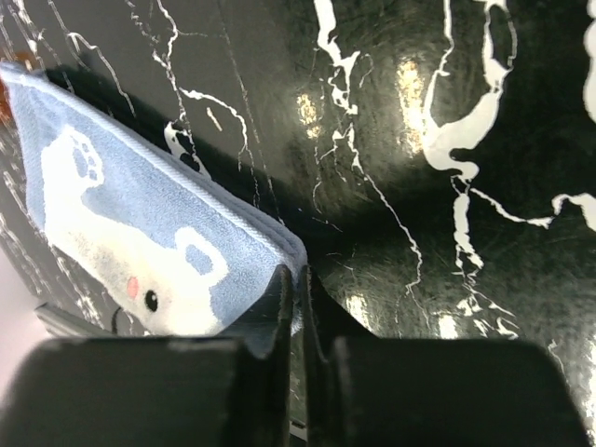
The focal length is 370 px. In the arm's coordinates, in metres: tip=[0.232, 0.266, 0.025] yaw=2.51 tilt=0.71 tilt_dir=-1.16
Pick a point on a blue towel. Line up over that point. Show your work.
Blue towel: at (182, 253)
Spot straight below the gripper: (318, 257)
Gap right in the picture ~ -0.073 m
Gap up in the picture ~ -0.017 m
Picture right, in the arm's axes = (cos(yaw), sin(yaw)) = (cos(2.51), sin(2.51)) = (-0.807, 0.590)
Picture up, in the arm's axes = (-sin(yaw), cos(yaw)) = (-0.590, -0.807)
Move = gap right * picture right + gap up * picture up = -0.073 * (-0.807, 0.590) + (-0.017) * (-0.590, -0.807) = (0.069, -0.029) m
New position = tip + move = (0.232, 0.266) + (0.069, -0.029) = (0.301, 0.237) m
Distance to move = sqrt(0.069**2 + (-0.029)**2) = 0.075 m
Lined up to begin with (within 0.02 m)? 0.075 >= 0.02, so no
